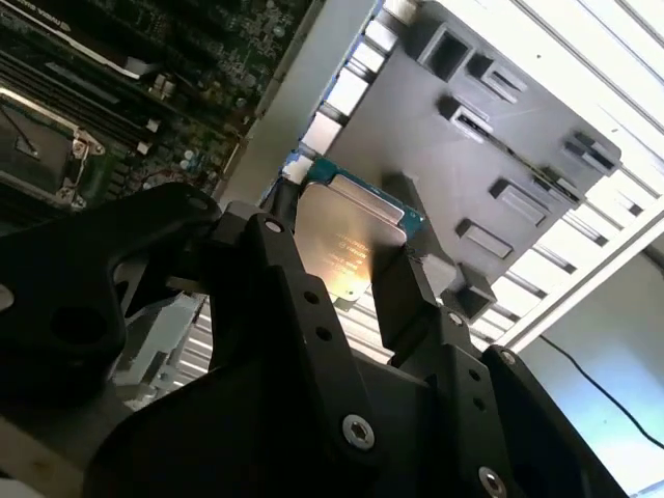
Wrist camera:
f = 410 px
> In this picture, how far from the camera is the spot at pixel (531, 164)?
approximately 35.4 cm
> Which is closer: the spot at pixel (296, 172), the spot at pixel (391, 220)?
the spot at pixel (391, 220)
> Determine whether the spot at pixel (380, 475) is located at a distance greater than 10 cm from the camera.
no
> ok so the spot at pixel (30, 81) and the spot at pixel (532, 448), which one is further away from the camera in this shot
the spot at pixel (30, 81)
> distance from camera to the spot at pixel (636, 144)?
approximately 35.6 cm
